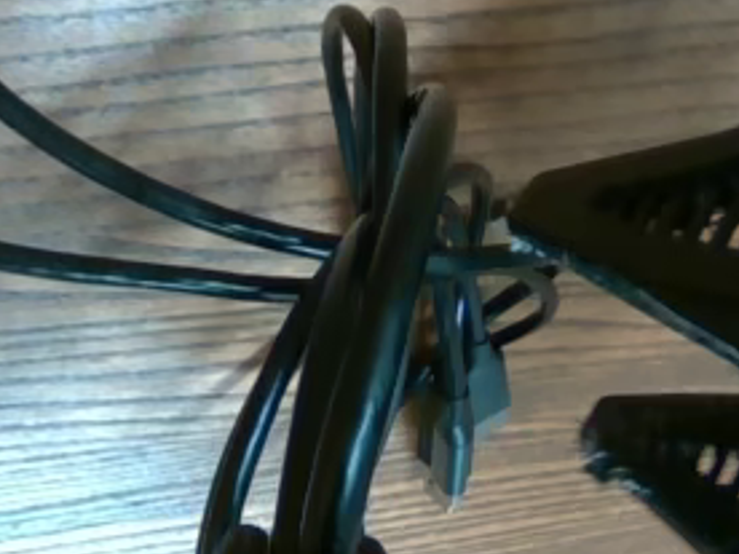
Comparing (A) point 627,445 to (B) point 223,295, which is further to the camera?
(B) point 223,295

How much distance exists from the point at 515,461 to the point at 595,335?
0.05m

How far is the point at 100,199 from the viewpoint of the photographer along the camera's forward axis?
0.20 meters

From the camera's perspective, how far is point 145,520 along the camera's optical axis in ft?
0.78

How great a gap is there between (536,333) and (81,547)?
14.7 cm

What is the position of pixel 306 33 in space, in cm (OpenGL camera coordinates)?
(-1.6, 6.0, -21.3)

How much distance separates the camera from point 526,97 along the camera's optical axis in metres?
0.24

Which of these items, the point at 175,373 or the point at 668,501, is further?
the point at 175,373

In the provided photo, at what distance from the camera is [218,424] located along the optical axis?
0.24m

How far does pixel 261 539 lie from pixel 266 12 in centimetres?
14.9

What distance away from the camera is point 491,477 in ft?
0.93

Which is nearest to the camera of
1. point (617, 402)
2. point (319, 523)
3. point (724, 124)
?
point (319, 523)

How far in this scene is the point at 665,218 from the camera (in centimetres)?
15.5

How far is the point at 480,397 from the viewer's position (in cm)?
24.8

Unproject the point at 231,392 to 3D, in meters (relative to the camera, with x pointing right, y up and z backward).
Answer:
(-0.038, -0.031, -0.236)

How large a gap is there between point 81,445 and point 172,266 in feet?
0.17

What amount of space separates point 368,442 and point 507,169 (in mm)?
174

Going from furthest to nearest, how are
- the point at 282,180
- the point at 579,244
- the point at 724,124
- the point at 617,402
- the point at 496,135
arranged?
the point at 724,124
the point at 496,135
the point at 282,180
the point at 617,402
the point at 579,244

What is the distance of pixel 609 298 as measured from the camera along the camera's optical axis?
279 mm

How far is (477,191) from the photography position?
24.2 centimetres

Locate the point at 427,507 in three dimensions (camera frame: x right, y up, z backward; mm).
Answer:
(18, -73, -277)

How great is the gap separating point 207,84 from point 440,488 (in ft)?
0.45

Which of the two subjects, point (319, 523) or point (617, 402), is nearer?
point (319, 523)
